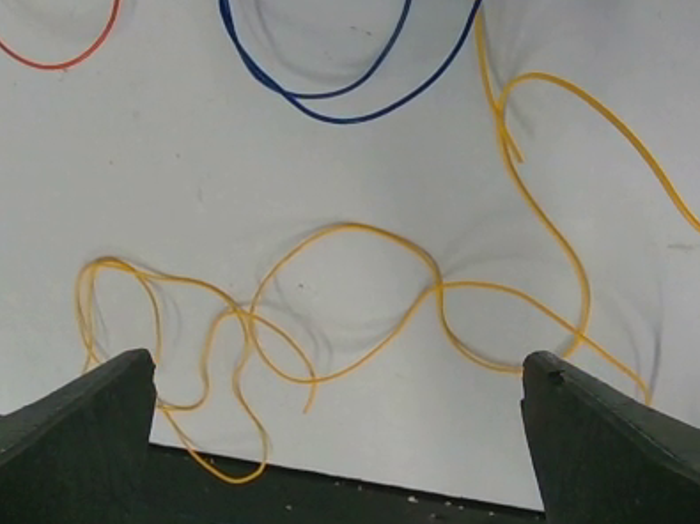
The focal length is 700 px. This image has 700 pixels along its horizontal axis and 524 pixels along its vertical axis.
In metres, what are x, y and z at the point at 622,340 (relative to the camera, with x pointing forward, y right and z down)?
(0.284, 0.112, 0.032)

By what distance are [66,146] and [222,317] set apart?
114 millimetres

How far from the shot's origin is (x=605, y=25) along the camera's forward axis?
0.730ft

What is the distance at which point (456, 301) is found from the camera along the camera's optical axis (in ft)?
0.992

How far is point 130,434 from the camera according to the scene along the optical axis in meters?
0.132

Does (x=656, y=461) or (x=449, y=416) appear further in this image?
(x=449, y=416)

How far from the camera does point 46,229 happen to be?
1.219ft

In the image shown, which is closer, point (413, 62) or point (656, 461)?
point (656, 461)

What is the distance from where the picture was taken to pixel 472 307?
30.1cm

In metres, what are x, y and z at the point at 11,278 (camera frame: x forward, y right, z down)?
(0.407, -0.201, 0.010)

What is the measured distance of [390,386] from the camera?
346 mm

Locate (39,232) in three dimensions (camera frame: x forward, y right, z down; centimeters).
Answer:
(37.5, -16.9, -1.6)

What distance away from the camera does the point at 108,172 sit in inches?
13.11

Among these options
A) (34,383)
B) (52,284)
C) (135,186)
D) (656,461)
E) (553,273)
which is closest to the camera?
(656,461)

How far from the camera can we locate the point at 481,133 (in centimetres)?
25.7

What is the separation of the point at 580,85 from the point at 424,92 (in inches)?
2.14

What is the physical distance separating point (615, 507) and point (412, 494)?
12.04 inches

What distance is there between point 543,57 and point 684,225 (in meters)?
0.080

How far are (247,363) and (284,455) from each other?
7.1cm

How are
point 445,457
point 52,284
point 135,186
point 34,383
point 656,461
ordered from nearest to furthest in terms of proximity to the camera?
point 656,461, point 135,186, point 445,457, point 52,284, point 34,383

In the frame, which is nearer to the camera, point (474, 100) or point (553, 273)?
point (474, 100)

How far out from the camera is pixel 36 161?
34.6 cm

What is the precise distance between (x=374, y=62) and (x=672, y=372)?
0.173 metres
